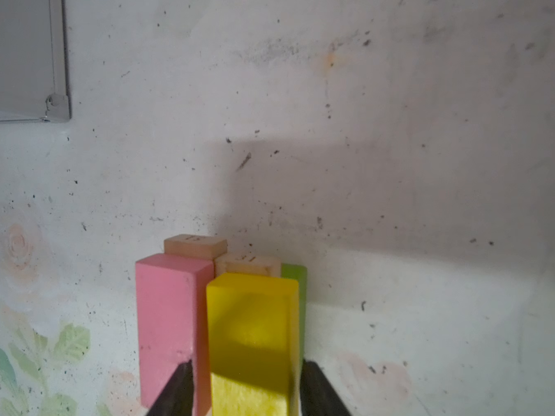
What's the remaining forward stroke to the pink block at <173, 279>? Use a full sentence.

Along the gripper's pointing direction, the pink block at <173, 279> lies ahead of the fingertips by 2.1 centimeters.

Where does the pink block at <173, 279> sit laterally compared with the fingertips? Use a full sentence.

Laterally, the pink block at <173, 279> lies away from the gripper tips by 2.6 centimeters left.

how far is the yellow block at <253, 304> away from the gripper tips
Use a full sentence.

The yellow block at <253, 304> is located 3.1 centimeters from the end effector's fingertips.

